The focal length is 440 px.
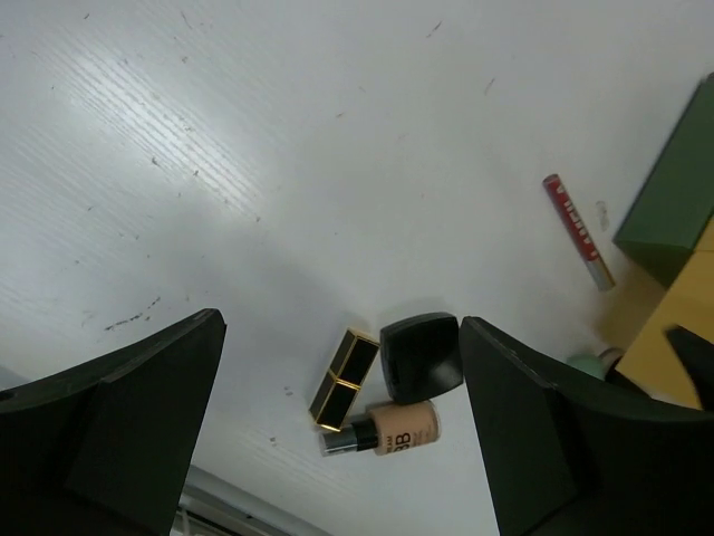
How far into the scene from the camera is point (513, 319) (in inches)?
15.85

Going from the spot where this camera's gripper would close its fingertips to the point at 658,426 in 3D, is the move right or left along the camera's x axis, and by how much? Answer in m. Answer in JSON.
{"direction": "right", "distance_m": 0.042}

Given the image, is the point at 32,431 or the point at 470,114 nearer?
the point at 32,431

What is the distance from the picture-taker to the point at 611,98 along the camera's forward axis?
405mm

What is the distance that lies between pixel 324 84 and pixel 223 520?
1.128ft

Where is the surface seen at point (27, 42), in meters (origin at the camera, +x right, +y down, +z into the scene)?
(-0.192, -0.134, 0.253)

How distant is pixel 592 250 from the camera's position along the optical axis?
40.9cm

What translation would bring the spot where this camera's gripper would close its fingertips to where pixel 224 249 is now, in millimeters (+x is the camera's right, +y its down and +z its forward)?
(-87, -32, 158)

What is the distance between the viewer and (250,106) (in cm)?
29.9

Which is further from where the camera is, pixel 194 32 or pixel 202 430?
pixel 202 430

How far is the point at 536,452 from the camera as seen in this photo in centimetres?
8.6

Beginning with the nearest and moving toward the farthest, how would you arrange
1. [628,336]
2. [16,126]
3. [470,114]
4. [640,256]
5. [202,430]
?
[16,126] → [202,430] → [470,114] → [640,256] → [628,336]

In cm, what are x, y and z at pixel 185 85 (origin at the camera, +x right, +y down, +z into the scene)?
(-11.2, -12.2, 28.4)

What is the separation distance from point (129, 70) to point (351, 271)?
200 mm

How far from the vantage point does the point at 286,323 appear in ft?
1.08

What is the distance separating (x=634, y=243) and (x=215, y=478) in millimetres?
423

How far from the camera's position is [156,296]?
0.972ft

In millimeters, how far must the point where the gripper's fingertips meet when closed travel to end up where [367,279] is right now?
199

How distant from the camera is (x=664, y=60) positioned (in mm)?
420

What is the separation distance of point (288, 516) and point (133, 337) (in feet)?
0.63

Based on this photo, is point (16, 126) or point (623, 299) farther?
point (623, 299)

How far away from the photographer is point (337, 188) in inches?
12.92

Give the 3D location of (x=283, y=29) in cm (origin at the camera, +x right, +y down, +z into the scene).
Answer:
(-5.0, -16.7, 29.9)

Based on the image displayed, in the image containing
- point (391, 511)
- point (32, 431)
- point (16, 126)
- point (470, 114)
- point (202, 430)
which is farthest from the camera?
point (391, 511)

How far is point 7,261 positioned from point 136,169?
0.311ft

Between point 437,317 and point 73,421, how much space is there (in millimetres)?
305

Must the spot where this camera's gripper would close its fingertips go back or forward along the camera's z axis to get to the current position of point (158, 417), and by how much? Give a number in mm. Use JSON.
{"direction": "back", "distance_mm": 45}
